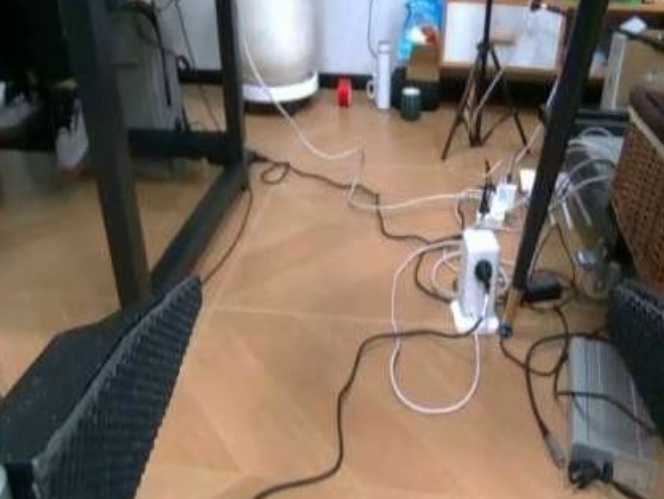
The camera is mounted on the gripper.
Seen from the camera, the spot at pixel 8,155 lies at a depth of 6.4 feet.
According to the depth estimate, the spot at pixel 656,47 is 5.9 feet from the camera.
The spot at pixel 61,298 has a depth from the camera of 4.1 feet.
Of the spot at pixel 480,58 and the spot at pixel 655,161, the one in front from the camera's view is the spot at pixel 655,161.
